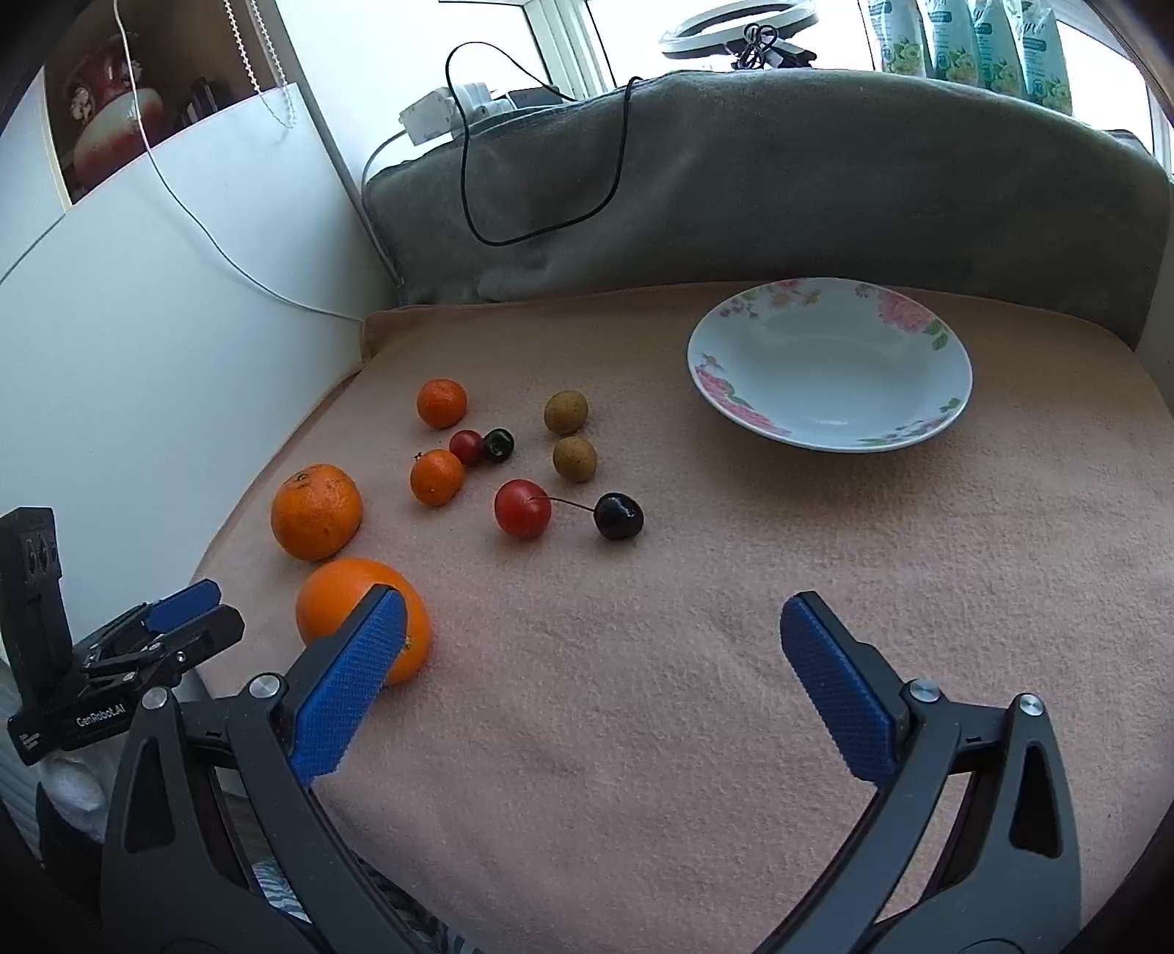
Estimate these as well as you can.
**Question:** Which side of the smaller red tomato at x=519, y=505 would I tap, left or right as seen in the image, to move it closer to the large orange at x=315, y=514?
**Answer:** Right.

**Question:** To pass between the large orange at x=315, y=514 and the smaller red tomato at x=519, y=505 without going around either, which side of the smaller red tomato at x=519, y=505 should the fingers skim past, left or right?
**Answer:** Left.

